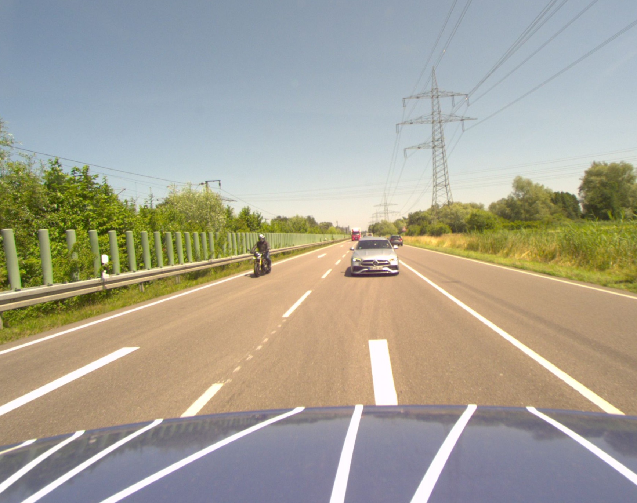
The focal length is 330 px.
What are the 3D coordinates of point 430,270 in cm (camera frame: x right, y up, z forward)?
(502, -82, 1426)

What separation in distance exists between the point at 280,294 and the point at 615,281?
9.70m

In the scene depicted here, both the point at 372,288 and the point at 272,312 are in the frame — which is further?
the point at 372,288

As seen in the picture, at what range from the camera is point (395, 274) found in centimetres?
1292

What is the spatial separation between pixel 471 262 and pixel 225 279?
12259 mm

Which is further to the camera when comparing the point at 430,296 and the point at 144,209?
the point at 144,209

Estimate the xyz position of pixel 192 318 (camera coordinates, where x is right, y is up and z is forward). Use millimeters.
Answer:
(-2665, -1452, 7785)

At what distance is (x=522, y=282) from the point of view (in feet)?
32.3

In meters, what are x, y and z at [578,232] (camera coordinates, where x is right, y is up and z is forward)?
(11.11, 0.78, 12.86)

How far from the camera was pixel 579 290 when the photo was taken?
807 centimetres

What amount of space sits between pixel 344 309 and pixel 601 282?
750 centimetres

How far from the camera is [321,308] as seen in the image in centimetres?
782

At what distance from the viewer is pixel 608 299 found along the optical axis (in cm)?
691

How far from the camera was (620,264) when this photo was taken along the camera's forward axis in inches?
396

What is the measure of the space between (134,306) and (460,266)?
1272cm

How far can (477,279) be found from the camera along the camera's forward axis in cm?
1088

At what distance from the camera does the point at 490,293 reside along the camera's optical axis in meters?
8.37

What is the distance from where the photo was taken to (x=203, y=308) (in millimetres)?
8840

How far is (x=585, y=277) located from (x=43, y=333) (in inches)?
537

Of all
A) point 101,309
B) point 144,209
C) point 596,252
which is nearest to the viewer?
point 101,309

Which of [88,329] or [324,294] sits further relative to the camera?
[324,294]

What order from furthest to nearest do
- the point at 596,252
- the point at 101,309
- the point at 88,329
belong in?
1. the point at 596,252
2. the point at 101,309
3. the point at 88,329

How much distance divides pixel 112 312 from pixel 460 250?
75.1 ft
